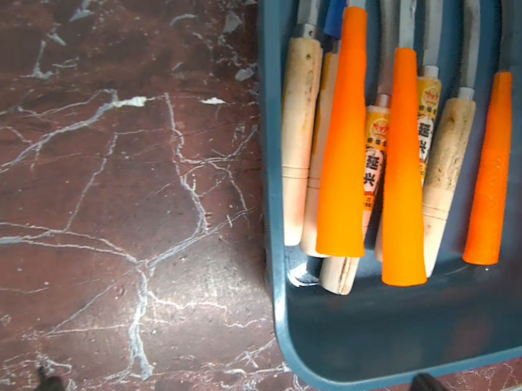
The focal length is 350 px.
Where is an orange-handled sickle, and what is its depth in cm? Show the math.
Position in the image: (339, 201)
Opposite edges: (340, 256), (343, 16)
Apparent size = sqrt((343 - 340)**2 + (256 - 16)**2) = 240 px
Physical size ~ 13.8 cm
Depth = focal length * physical size / apparent size = 350 * 13.8 / 240 = 20.1 cm
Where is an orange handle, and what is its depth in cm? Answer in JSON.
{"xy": [481, 253], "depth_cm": 28.2}
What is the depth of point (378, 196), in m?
0.25
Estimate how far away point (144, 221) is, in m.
0.24
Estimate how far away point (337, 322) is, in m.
0.26
